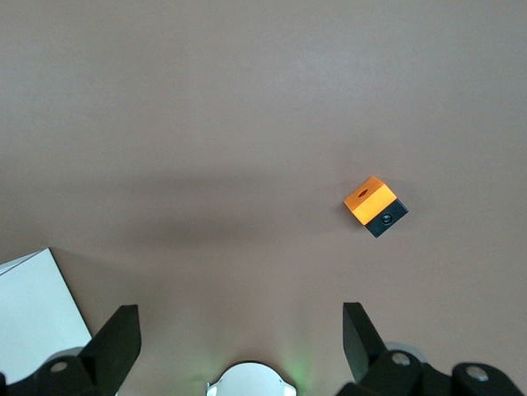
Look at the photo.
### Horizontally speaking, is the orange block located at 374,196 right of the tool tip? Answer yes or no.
yes

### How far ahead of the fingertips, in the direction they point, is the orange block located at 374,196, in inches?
15.8 in

